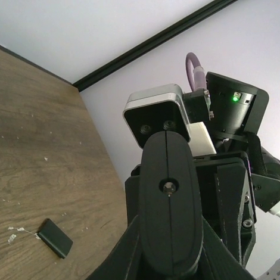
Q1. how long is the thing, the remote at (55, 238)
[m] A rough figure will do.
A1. 0.06 metres.

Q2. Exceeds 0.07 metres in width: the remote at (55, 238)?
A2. No.

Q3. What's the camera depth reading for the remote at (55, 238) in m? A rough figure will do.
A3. 0.39 metres.

